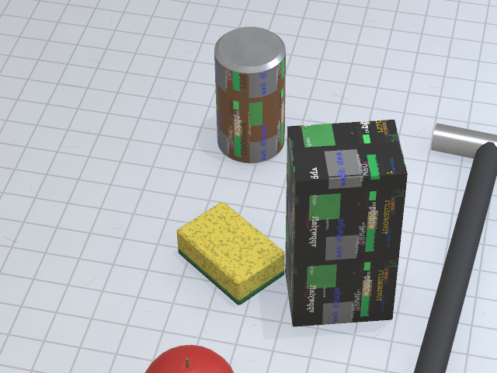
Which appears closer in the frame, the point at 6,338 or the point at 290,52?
the point at 6,338

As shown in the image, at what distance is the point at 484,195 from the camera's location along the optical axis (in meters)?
1.250

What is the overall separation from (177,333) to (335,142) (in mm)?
227

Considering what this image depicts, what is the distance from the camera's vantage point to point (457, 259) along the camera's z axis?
46.91 inches

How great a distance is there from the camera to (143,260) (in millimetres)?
1228

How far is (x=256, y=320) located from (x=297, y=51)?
367 mm

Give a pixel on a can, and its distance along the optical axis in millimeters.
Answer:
(250, 94), 1248 millimeters

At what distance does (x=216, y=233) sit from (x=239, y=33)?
0.193 m

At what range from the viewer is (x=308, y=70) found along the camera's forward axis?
1.413 meters

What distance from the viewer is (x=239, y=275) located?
1.174 meters

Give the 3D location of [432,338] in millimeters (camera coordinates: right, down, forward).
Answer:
(153, 126, 1131)

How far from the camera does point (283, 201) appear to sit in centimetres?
127.9

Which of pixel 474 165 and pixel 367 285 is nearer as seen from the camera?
pixel 367 285

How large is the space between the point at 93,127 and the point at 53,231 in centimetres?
14.4

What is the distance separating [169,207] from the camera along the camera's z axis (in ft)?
4.183

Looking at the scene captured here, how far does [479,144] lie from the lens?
129.8 cm

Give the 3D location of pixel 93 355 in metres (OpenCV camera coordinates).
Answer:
(-0.131, 0.143, 1.153)

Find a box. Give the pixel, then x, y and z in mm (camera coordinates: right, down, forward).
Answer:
(343, 221), at (76, 28, 1083)

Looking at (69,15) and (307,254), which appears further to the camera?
(69,15)
